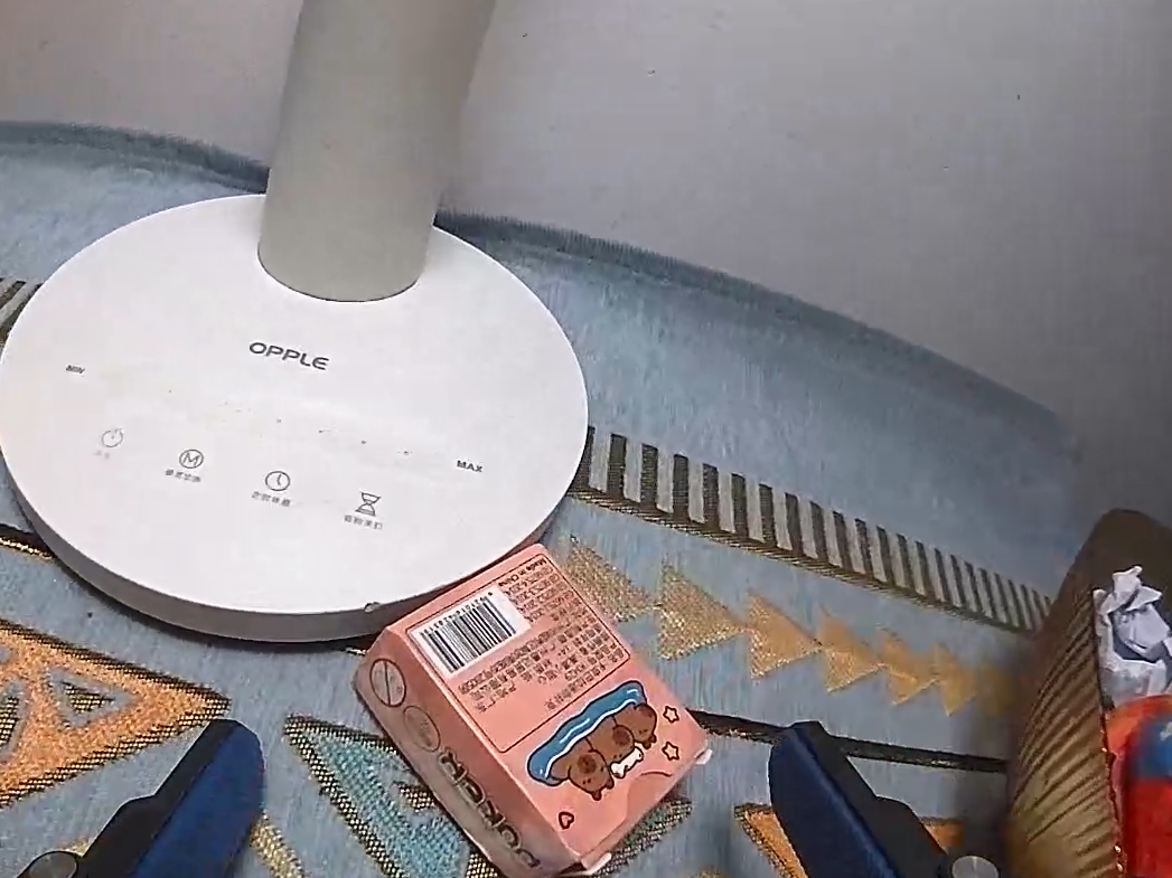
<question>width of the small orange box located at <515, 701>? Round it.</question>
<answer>6 cm</answer>
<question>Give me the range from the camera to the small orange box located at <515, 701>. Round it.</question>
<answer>12 cm</answer>
